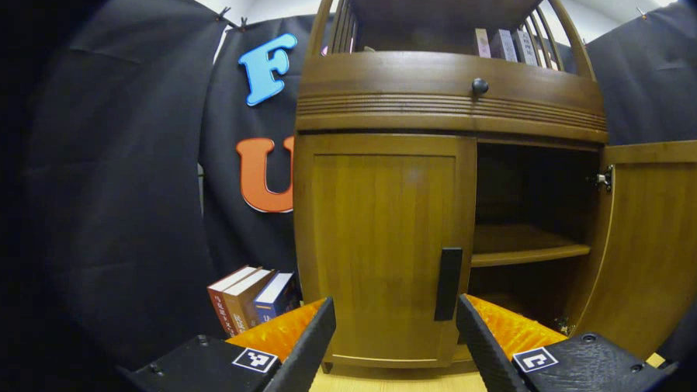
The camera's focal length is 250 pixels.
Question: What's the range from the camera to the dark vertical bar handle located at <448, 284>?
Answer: 0.311 metres

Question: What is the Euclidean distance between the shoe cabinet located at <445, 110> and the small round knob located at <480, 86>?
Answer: 0.069 metres

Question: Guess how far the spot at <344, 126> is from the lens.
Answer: 0.340 metres

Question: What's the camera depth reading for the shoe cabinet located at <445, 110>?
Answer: 0.312 metres

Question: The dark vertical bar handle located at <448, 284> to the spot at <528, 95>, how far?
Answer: 0.353 metres

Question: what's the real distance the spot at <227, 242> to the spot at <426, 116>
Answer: 0.885 metres

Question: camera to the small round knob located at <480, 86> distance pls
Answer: 0.282 metres

